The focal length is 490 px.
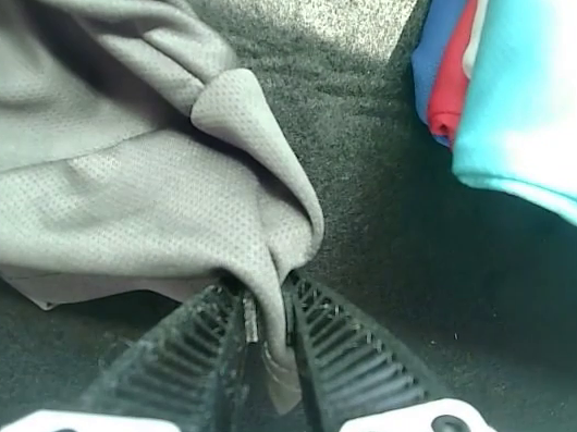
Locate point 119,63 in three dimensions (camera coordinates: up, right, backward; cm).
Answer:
(4.3, -4.8, -13.9)

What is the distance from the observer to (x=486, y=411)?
7.61 inches

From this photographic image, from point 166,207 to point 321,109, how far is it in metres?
0.068

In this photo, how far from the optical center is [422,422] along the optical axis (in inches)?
3.06

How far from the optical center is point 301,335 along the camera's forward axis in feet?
0.354

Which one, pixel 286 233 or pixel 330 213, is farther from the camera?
pixel 330 213

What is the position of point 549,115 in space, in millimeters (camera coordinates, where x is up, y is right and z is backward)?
(18, 48, -90)

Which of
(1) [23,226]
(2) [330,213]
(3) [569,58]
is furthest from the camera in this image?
(2) [330,213]

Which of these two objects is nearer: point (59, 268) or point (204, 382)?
point (204, 382)

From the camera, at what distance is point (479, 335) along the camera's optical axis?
0.189 m

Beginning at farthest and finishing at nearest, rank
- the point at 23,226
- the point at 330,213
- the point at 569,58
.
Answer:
the point at 330,213 → the point at 23,226 → the point at 569,58

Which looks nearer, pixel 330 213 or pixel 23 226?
pixel 23 226

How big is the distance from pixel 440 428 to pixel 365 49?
130 millimetres

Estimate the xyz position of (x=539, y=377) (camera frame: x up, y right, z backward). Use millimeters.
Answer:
(-62, 97, -194)

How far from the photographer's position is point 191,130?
14.0 cm

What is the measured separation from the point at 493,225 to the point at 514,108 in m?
0.100

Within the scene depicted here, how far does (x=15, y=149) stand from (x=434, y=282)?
0.145 m

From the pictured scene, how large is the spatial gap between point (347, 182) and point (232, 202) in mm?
57

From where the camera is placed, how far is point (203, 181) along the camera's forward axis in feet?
0.442

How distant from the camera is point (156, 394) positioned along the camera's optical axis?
0.088m

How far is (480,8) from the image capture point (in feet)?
0.418

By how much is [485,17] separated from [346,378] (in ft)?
0.264

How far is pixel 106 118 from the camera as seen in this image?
0.143m
